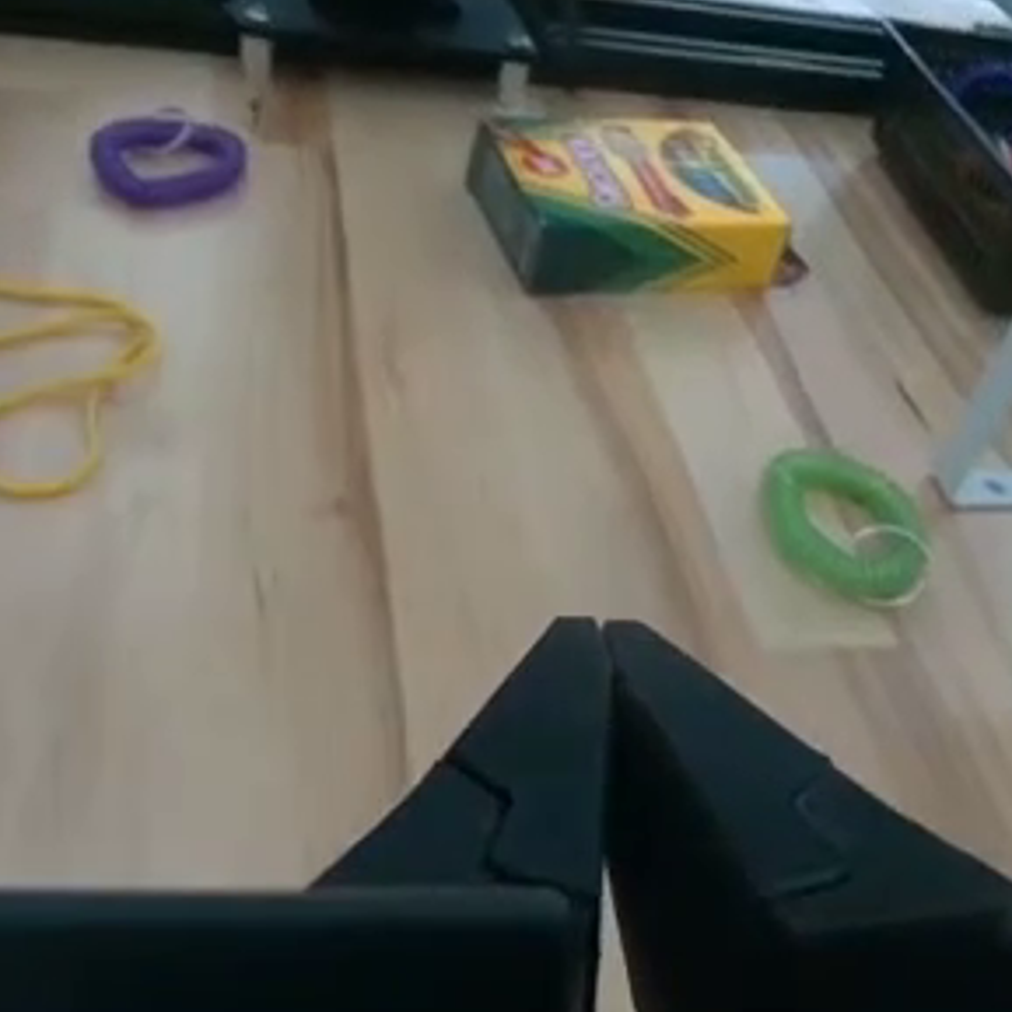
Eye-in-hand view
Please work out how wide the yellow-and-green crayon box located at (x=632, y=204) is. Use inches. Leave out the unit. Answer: 4.1
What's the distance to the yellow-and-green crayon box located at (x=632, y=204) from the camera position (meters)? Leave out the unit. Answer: 0.386
